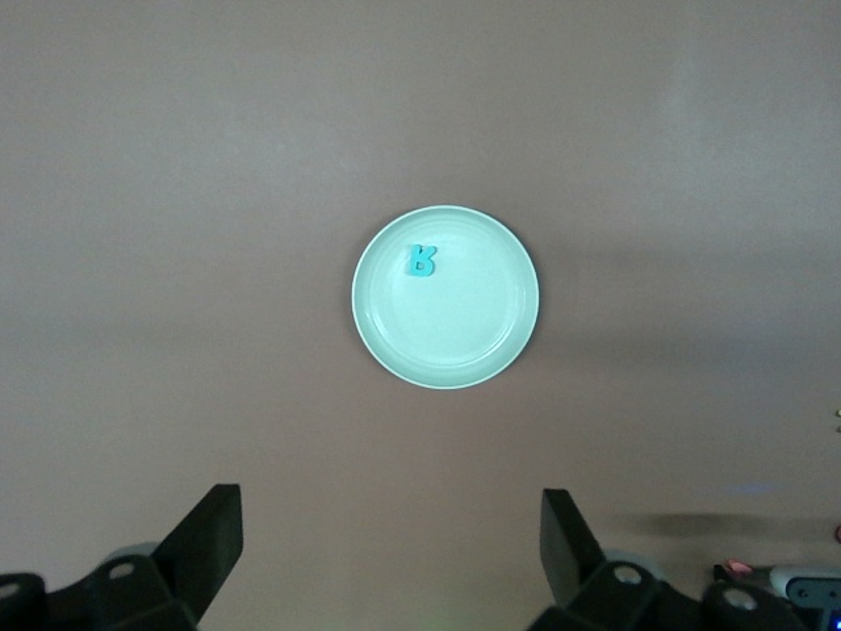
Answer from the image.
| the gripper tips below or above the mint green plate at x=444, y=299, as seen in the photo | Below. |
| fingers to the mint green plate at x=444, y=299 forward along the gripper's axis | 16 inches. |
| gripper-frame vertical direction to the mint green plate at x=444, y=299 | Up. |
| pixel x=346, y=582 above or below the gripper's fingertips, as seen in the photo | Below. |
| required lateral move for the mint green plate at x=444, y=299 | Right. |
